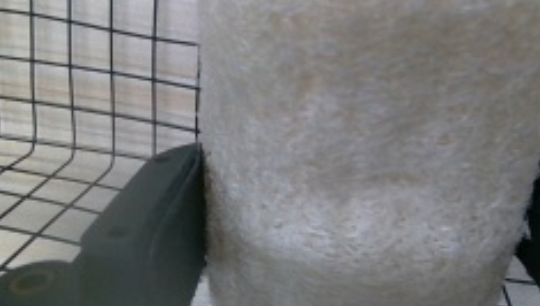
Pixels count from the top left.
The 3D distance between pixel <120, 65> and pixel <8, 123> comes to 47 mm.
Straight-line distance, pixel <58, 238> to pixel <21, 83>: 52 mm.
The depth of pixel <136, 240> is 70 mm.
